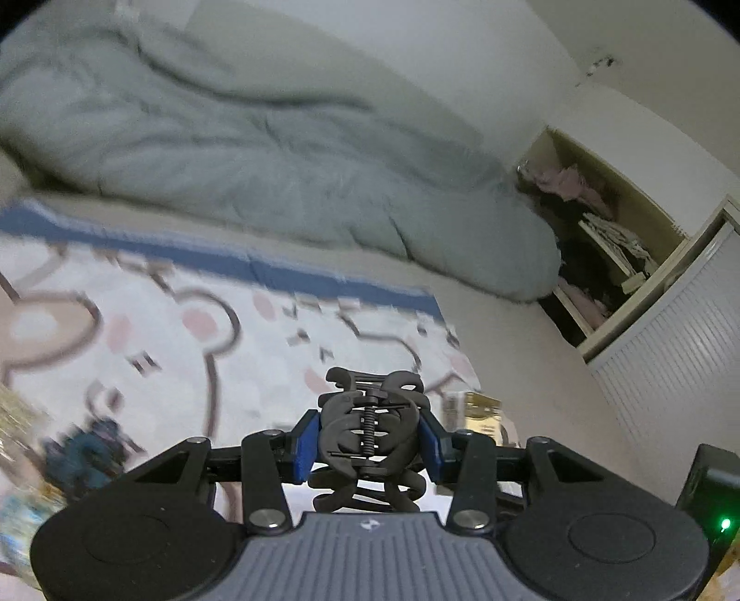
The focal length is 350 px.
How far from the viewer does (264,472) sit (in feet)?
0.26

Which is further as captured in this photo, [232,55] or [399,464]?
[232,55]

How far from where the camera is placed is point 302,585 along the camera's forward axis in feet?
0.14

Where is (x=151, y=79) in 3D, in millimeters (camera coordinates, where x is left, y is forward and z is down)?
(453, 455, -538)

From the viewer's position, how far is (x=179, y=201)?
1.644 feet

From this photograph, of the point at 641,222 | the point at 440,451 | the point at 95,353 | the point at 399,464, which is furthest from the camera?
the point at 641,222

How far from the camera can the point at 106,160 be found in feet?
1.27

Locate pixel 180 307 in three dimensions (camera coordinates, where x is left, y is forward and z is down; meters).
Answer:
(0.236, 0.386, -0.037)

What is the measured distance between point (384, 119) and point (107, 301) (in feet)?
2.96

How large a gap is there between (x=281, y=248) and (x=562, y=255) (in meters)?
1.20

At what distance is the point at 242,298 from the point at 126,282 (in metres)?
0.17

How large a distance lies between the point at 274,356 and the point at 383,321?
22.5 cm

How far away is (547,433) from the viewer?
675 mm

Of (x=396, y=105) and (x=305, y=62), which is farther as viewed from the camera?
(x=396, y=105)

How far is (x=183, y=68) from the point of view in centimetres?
52.3

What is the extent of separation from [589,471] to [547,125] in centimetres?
164.4

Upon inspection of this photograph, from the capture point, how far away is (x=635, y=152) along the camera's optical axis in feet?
2.79

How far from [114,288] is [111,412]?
16.3 cm

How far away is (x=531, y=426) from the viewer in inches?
26.01

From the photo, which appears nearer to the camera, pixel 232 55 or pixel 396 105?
pixel 232 55

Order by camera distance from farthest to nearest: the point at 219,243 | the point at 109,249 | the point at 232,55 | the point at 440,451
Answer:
the point at 232,55, the point at 219,243, the point at 109,249, the point at 440,451

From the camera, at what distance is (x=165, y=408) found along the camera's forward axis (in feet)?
1.00

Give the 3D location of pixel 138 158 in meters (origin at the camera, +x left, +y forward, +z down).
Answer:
(0.389, 0.425, -0.301)
